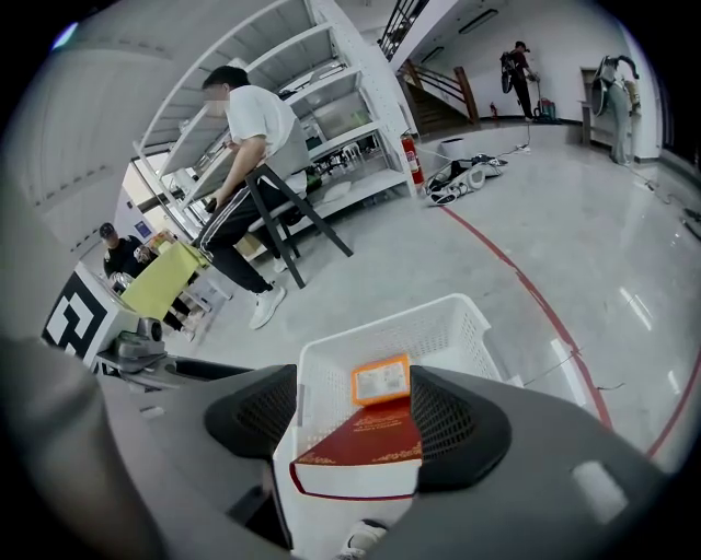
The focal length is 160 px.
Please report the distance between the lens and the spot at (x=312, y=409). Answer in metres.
0.270 metres, roughly.
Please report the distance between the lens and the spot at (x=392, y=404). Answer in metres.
0.316 metres, roughly.
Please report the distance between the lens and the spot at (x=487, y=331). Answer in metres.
0.201 metres, roughly.
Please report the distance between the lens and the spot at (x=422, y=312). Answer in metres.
0.290 metres, roughly.
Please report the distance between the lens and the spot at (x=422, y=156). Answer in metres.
1.349 metres, roughly.
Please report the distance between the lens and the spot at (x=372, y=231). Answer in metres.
1.031 metres, roughly.
